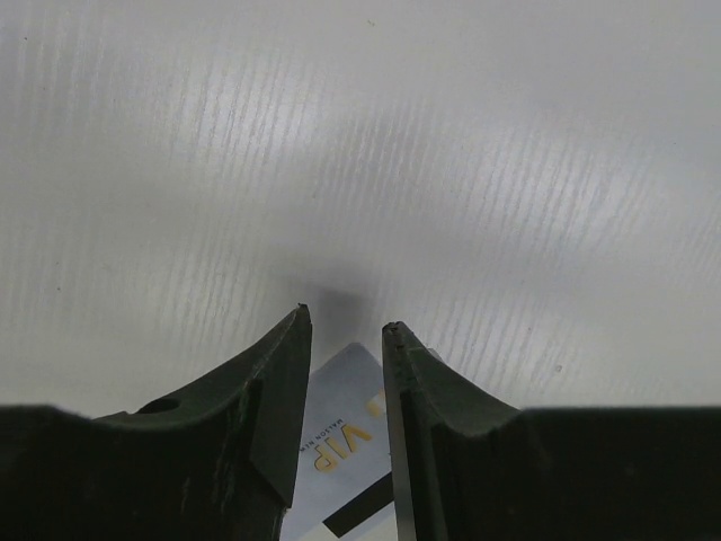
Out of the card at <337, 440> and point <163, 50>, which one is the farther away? the card at <337, 440>
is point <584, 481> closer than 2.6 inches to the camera yep
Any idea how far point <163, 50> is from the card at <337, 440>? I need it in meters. about 0.156 meters
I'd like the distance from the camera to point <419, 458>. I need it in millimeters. about 66 millimeters
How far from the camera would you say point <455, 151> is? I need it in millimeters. about 156 millimeters
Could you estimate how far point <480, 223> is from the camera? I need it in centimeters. about 16.3 centimeters
